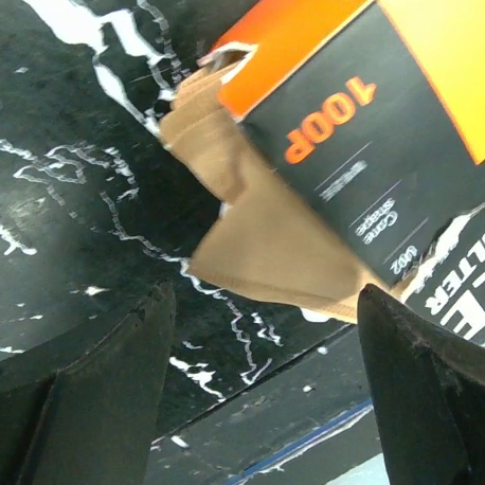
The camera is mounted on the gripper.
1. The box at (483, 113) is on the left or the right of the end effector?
right
